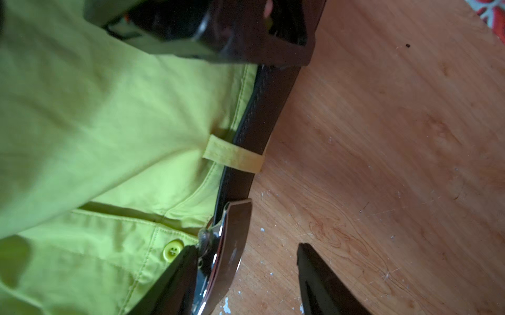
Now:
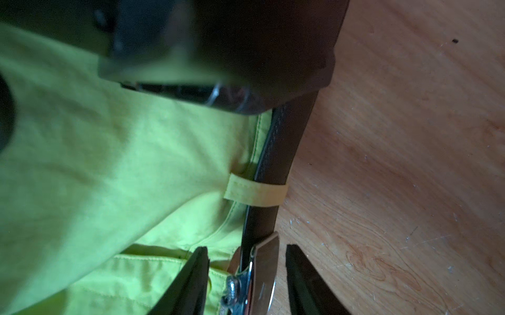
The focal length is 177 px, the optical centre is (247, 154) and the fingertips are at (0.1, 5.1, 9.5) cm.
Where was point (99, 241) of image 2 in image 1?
[72, 185]
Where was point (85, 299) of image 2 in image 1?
[51, 255]
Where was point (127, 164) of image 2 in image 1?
[107, 115]
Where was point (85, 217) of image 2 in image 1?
[57, 161]
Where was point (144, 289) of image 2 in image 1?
[116, 250]
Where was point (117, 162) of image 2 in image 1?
[96, 111]
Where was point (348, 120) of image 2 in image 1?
[317, 105]
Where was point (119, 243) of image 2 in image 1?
[95, 189]
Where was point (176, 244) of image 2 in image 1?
[151, 208]
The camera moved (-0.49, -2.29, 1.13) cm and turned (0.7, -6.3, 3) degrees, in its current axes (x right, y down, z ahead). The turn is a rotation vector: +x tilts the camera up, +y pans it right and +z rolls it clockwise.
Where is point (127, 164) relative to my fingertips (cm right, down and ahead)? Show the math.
In image 1: (107, 115)
Lens distortion: small, but non-square pixels can throw off triangulation
Estimated depth ≈ 9.6 cm
Right of the camera = (x - centre x) · depth / focal length = (127 - 247) · 9.6 / 177 = -6.5 cm
Down from the camera = (y - centre y) · depth / focal length = (164 - 154) · 9.6 / 177 = 0.5 cm
From the fingertips = (right, down, depth) - fingertips = (-6.5, 0.5, 9.6) - (0.1, 5.1, 9.5) = (-6.6, -4.6, 0.1) cm
Between the fingers? no
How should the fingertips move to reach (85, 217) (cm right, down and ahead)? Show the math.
In image 1: (57, 161)
Lens distortion: small, but non-square pixels can throw off triangulation
Estimated depth ≈ 10.1 cm
Right of the camera ≈ -9.3 cm
Down from the camera ≈ 3.4 cm
From the fingertips = (right, down, depth) - fingertips = (-9.3, 3.4, 10.1) - (0.1, 5.1, 9.5) = (-9.4, -1.7, 0.6) cm
Between the fingers? no
